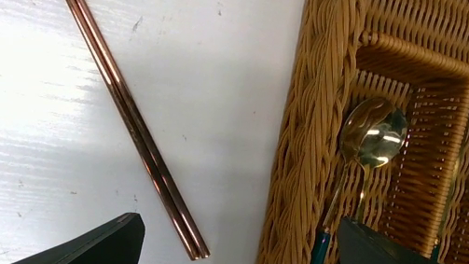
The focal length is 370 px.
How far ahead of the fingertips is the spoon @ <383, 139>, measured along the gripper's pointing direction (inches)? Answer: 3.8 inches
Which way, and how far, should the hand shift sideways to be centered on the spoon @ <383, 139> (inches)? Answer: 3.7 inches to the right
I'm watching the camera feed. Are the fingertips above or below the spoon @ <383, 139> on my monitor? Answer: below
